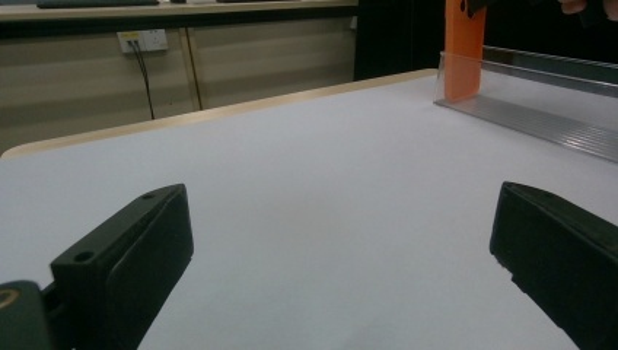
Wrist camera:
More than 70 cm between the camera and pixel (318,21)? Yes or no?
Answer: yes
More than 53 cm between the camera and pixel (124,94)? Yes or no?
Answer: yes
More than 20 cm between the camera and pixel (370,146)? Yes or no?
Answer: yes
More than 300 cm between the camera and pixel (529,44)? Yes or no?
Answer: no
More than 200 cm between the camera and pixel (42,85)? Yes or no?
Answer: no
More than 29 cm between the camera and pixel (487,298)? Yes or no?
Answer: no
